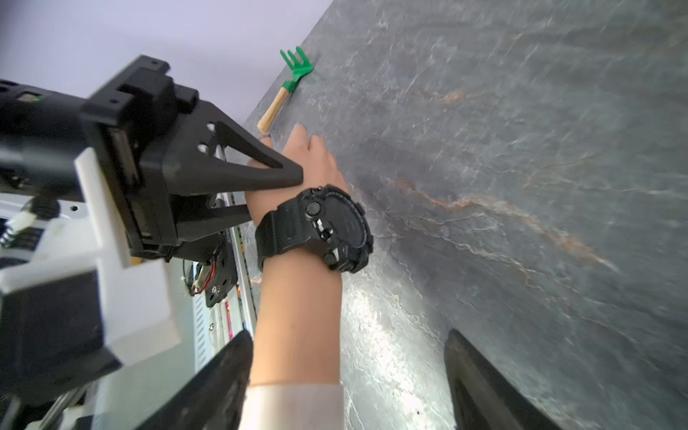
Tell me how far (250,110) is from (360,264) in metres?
0.555

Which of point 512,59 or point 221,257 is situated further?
point 221,257

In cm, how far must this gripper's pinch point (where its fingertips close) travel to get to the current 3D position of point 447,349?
4.0

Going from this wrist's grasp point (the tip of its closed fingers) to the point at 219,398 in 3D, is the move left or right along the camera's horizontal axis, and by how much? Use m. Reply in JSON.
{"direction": "left", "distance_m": 0.040}

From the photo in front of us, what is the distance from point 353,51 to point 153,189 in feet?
1.190

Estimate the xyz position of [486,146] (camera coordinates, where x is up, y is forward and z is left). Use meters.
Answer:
(0.052, 0.211, -0.124)

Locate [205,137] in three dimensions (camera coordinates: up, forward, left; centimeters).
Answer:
(4.1, 14.5, 8.5)

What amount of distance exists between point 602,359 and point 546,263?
0.053m

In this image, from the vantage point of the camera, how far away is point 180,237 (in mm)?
152

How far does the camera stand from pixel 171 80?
0.452 feet

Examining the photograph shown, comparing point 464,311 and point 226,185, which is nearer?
point 226,185

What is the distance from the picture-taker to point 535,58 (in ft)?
0.692

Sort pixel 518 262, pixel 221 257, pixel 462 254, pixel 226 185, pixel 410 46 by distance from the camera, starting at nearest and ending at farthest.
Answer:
pixel 226 185
pixel 518 262
pixel 462 254
pixel 410 46
pixel 221 257

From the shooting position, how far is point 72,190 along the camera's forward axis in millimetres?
107

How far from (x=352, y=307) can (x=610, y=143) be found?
0.754 feet

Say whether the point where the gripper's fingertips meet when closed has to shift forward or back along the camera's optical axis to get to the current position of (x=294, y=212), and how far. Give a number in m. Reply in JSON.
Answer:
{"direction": "forward", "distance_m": 0.053}

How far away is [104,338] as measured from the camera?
0.286 feet

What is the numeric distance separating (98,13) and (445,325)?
66.7 centimetres

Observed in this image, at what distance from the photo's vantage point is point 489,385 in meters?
0.067

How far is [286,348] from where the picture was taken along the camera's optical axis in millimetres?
121

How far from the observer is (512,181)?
0.190 meters

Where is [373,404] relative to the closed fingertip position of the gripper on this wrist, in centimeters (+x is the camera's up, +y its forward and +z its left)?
(-9.8, 10.2, -2.2)

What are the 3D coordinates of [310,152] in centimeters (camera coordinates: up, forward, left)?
(4.4, 19.7, 2.9)

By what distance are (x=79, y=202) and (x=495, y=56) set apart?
0.326 m

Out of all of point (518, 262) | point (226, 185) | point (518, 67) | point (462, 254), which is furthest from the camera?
point (518, 67)

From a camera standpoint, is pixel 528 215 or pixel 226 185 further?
pixel 528 215

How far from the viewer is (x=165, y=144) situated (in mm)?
131
